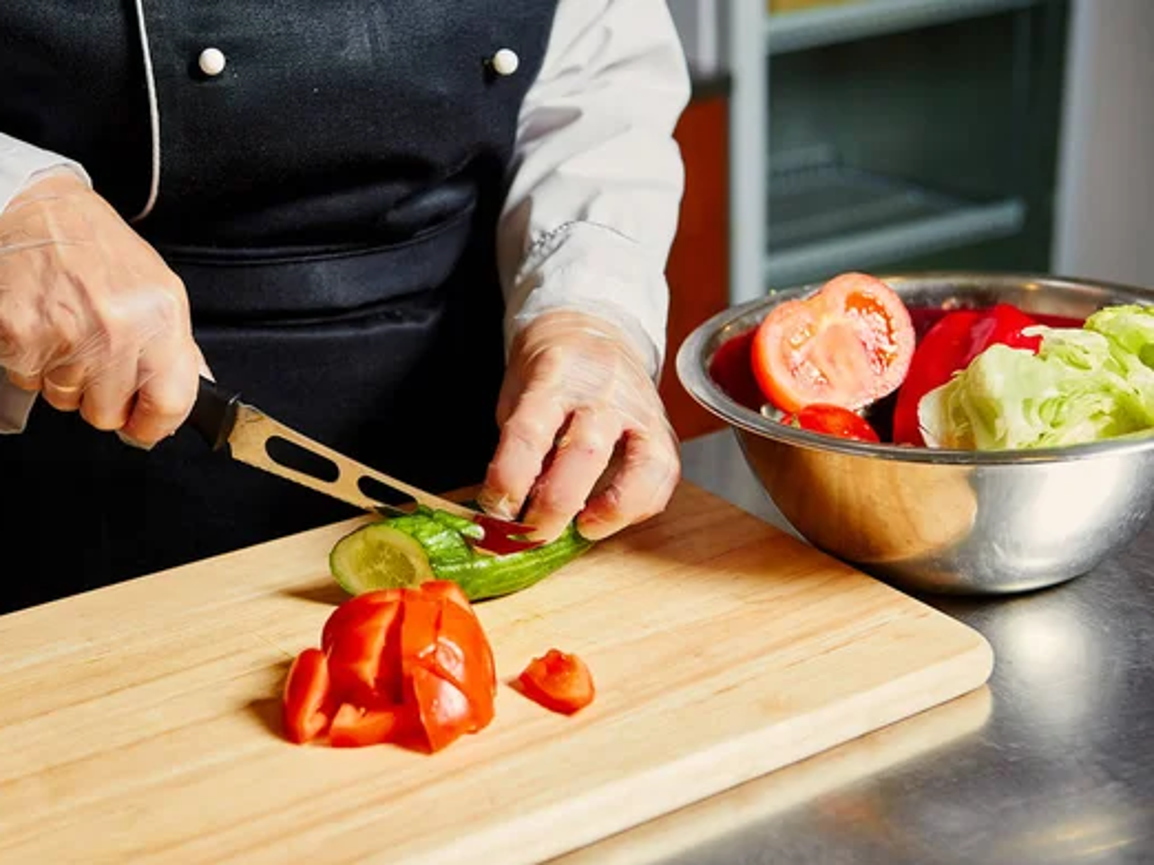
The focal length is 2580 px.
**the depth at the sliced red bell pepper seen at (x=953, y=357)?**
about 1.22 m

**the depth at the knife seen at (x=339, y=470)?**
about 1.29 m

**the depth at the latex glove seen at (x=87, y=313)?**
about 1.17 m

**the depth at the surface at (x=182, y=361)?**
about 1.18 m

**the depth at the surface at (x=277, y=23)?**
about 1.29 m

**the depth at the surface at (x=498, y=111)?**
about 1.37 m

